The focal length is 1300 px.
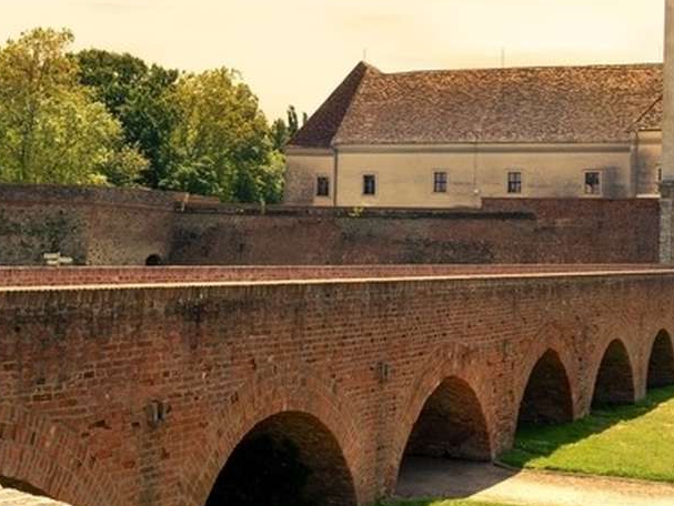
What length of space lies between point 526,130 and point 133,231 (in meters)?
21.3

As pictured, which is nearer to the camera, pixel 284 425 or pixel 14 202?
pixel 284 425

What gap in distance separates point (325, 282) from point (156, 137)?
200 ft

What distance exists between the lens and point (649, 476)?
18360mm

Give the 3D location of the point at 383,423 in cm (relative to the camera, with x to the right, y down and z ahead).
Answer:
(52, 190, 1466)

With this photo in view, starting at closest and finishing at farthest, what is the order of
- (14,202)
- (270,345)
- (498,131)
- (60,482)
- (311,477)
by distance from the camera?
(60,482), (270,345), (311,477), (14,202), (498,131)

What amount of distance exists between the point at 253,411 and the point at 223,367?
0.81m

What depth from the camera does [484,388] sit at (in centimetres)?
1803

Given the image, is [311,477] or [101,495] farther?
[311,477]

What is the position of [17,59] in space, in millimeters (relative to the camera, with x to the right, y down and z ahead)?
(-13119, -7943, 52532)

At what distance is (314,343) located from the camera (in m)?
12.6

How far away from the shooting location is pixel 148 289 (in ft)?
31.2

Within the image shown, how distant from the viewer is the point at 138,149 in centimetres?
7093

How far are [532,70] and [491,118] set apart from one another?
3518 millimetres

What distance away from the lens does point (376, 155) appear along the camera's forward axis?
197ft

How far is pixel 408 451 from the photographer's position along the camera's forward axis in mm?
18721

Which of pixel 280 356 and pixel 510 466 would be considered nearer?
pixel 280 356

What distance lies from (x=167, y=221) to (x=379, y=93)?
19.0m

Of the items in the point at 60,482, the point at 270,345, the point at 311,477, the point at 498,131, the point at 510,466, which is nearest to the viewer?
the point at 60,482

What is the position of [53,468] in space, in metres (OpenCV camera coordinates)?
(-1.91, 1.45, 8.78)

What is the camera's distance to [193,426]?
10519 millimetres

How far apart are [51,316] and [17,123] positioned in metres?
45.7

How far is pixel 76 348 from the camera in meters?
8.97
